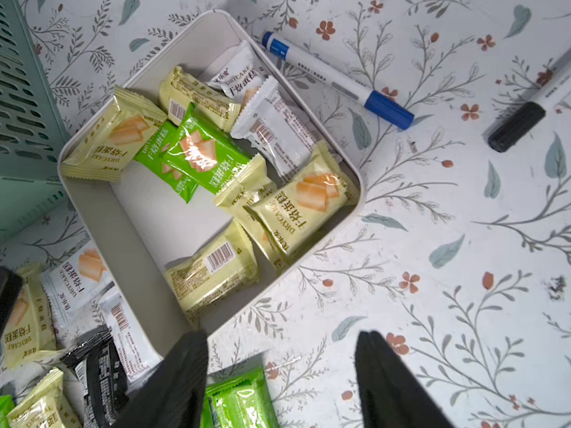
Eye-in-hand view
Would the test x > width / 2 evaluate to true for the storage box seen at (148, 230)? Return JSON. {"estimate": "no"}
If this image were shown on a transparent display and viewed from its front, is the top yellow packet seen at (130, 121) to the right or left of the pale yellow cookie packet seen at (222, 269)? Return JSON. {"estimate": "left"}
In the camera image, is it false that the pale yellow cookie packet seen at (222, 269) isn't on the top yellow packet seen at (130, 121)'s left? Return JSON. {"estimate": "no"}
